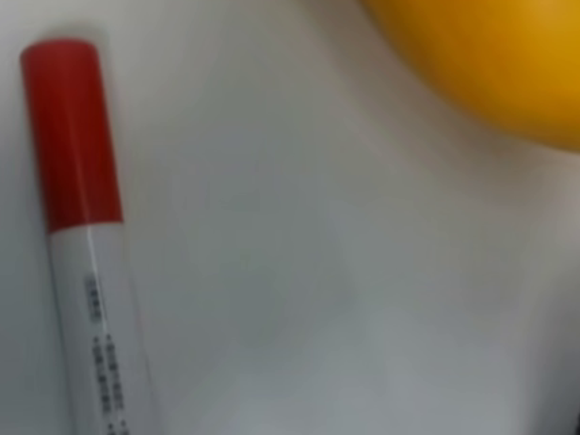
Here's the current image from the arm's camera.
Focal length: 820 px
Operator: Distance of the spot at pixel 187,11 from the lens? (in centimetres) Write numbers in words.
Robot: Nineteen centimetres.
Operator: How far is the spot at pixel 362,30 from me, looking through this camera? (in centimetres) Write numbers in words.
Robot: Twenty centimetres.
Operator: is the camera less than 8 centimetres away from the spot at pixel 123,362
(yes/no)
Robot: No.
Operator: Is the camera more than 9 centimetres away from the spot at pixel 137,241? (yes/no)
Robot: Yes.
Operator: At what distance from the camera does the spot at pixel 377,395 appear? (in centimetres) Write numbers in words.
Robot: Nineteen centimetres.
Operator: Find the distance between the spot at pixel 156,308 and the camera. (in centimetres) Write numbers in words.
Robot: Eighteen centimetres.
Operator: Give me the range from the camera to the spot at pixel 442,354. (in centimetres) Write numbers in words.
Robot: Twenty centimetres.
